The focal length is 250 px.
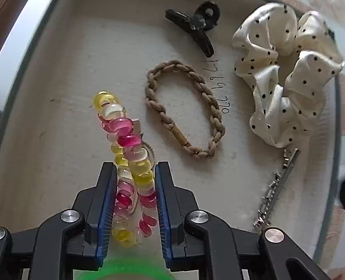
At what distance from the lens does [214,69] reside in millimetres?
165

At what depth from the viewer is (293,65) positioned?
0.503ft

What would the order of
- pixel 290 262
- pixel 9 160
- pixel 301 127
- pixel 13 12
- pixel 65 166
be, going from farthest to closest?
pixel 13 12 > pixel 301 127 > pixel 65 166 > pixel 9 160 > pixel 290 262

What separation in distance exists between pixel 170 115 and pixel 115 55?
0.177 ft

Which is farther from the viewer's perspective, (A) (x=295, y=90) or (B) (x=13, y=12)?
(B) (x=13, y=12)

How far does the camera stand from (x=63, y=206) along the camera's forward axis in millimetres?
137

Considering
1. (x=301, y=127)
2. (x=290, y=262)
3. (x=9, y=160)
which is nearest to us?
(x=290, y=262)

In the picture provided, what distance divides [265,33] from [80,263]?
0.521ft

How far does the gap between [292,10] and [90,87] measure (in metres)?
0.149

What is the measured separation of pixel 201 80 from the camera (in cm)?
15.7

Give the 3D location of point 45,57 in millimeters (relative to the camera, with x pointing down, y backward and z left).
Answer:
(-50, -130, 77)

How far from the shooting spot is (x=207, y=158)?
0.158 metres

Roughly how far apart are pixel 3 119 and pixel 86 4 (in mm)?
104

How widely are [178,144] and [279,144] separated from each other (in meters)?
0.072

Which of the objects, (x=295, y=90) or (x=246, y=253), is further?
(x=295, y=90)

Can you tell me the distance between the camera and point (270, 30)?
0.143 m

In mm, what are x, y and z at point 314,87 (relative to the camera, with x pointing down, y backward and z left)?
(-31, -143, -96)

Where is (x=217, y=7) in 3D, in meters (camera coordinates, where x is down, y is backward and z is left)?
(-0.087, -0.146, -0.033)

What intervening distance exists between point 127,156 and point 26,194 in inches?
3.46

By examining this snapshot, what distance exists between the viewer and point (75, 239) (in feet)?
0.234

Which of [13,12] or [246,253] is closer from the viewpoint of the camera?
[246,253]

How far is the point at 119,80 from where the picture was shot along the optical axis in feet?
0.497

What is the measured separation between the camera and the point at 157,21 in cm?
16.0
